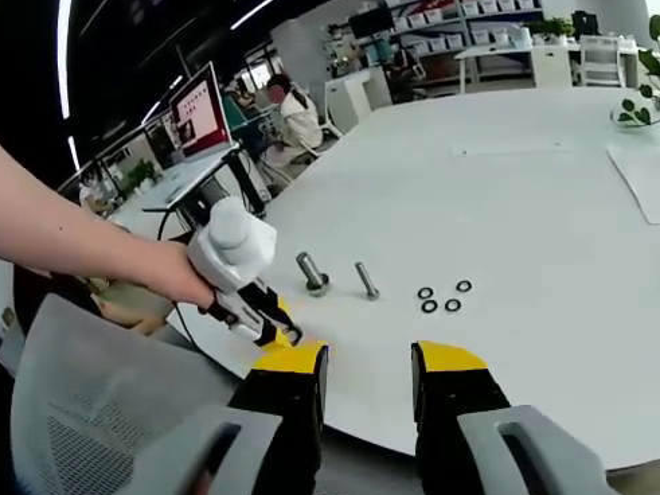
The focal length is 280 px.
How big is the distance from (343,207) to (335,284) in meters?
0.223

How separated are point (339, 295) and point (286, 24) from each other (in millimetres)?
7174

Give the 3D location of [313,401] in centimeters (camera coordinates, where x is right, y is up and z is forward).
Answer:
(-0.6, -4.7, 7.7)

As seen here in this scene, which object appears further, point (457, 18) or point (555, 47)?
point (457, 18)

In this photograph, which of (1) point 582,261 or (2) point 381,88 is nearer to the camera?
(1) point 582,261

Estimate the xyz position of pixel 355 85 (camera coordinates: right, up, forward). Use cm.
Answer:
(35.1, 243.7, 373.9)

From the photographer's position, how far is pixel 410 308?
33.2 cm

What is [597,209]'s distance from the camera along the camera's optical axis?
0.282 meters

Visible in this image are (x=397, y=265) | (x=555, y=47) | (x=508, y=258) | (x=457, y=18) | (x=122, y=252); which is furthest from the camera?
(x=457, y=18)

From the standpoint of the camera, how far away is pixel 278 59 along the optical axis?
18.498 ft

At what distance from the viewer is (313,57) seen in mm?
5567

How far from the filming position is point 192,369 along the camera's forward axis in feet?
1.163

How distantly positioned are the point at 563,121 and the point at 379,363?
763 millimetres

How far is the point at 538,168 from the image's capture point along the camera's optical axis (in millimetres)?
419

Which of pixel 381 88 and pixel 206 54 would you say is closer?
pixel 206 54

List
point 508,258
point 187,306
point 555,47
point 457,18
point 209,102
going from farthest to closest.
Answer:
point 457,18
point 555,47
point 209,102
point 187,306
point 508,258

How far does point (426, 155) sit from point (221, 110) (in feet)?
1.860

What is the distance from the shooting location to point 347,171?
0.745 meters

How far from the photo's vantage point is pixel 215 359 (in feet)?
1.267

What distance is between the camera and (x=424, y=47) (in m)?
4.708

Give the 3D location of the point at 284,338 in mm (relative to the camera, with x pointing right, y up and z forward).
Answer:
(-59, -116, 344)

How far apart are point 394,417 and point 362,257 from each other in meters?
0.259

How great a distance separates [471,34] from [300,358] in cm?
658.6
